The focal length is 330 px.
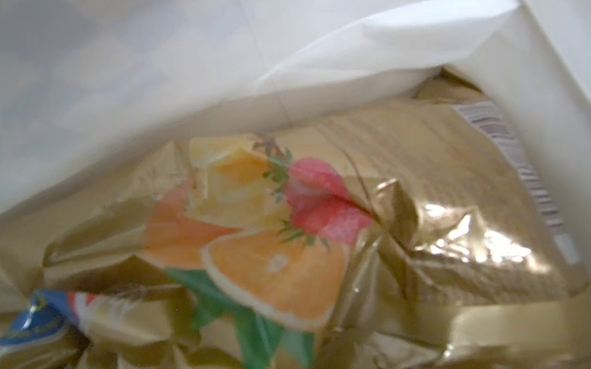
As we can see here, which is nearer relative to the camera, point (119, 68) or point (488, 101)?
point (119, 68)

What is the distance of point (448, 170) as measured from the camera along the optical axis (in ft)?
0.310

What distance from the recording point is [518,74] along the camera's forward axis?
112mm

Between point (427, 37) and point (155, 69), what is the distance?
3.19 inches

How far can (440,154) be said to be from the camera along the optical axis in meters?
0.099

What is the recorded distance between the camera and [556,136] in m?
0.109

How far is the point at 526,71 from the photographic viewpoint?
108 mm

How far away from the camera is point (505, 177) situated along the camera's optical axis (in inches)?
3.88

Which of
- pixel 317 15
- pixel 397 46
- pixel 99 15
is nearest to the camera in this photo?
pixel 99 15

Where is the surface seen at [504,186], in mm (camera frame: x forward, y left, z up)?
(96, -59, -1)

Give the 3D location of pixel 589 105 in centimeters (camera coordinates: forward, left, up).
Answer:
(9.4, -7.9, 1.9)

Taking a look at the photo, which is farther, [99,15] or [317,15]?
[317,15]

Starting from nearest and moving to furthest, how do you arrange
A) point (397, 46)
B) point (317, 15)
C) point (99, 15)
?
1. point (99, 15)
2. point (317, 15)
3. point (397, 46)

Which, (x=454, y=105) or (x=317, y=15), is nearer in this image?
(x=317, y=15)

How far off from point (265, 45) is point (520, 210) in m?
0.079

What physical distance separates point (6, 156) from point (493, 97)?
14.9 cm

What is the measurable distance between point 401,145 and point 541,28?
46mm

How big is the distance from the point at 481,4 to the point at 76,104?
104 millimetres

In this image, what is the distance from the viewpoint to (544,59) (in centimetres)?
10.1

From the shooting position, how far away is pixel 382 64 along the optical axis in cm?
11.4

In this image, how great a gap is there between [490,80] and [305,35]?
0.078 metres

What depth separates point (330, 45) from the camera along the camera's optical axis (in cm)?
9.4

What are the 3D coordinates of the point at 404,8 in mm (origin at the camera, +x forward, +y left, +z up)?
(90, -27, 41)
